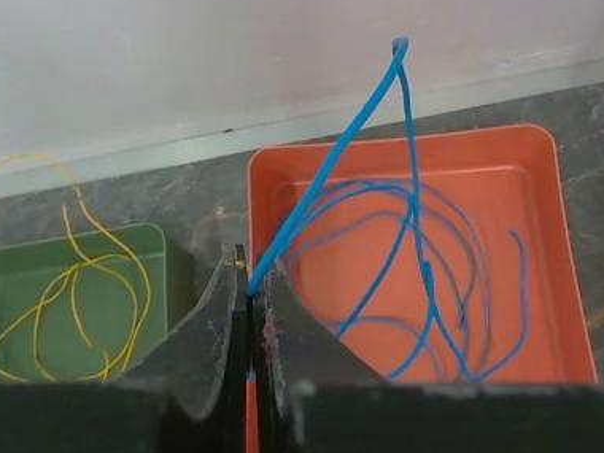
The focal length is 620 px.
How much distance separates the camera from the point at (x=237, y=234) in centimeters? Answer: 44.6 cm.
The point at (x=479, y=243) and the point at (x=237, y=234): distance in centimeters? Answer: 16.4 cm.
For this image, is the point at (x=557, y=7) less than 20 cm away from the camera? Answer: No.
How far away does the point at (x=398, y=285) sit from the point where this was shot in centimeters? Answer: 41.5 cm.
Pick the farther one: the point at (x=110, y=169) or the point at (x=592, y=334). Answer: The point at (x=110, y=169).
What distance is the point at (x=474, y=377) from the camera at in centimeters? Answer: 39.2 cm.
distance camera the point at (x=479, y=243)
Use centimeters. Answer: 41.2 cm.
